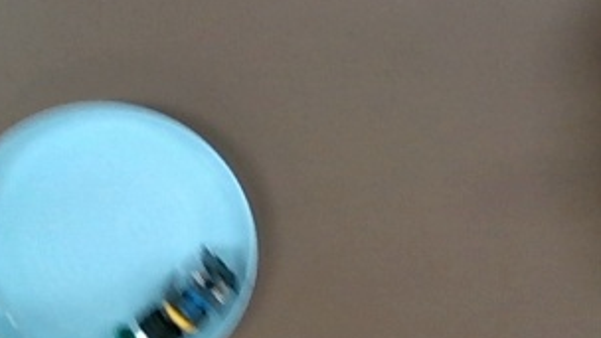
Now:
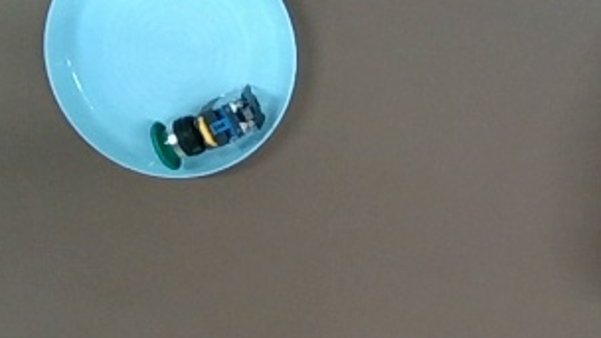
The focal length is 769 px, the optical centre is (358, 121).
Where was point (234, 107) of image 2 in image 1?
[198, 277]
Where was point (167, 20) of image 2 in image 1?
[87, 212]
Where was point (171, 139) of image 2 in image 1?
out of view
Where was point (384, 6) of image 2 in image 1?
[317, 108]
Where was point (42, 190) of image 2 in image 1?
out of view
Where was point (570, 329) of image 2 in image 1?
out of view
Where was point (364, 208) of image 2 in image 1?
[376, 324]
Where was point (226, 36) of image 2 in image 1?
[159, 203]
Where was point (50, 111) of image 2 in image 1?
out of view
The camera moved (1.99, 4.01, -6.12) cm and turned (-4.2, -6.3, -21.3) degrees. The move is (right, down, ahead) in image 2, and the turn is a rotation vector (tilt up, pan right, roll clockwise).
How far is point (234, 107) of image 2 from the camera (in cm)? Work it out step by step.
Match in image 1: (198, 277)
Lens distortion: small
Without the rotation = (198, 277) rotated by (4.2, 6.3, 21.3) degrees = (250, 167)
Parallax in y = 167 - 107 = 60 px
Pixels from centre = 167 - 121 = 46 px
Depth = (focal length · move down - pixels from centre · move ahead) / parallax = (769 · 4.01 - 46 · (-6.12)) / 60 = (3083.69 - (-281.52)) / 60 = 3365.21 / 60 = 56.1 cm
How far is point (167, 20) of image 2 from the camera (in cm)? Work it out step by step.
Match in image 1: (87, 212)
Lens distortion: small
Without the rotation = (87, 212) rotated by (4.2, 6.3, 21.3) degrees = (174, 69)
Parallax in y = 69 - 20 = 49 px
Pixels from centre = 69 - 121 = -52 px
Depth = (focal length · move down - pixels from centre · move ahead) / parallax = (769 · 4.01 - (-52) · (-6.12)) / 49 = (3083.69 - 318.24) / 49 = 2765.45 / 49 = 56.4 cm
